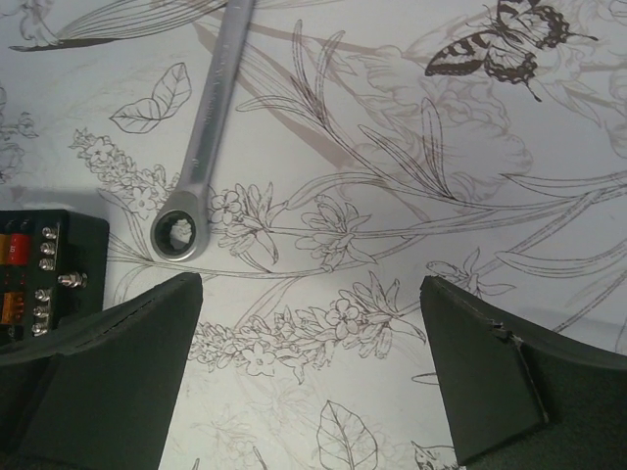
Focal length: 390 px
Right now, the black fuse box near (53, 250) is 181 mm from the gripper tips.
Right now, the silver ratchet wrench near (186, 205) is 123 mm from the gripper tips.
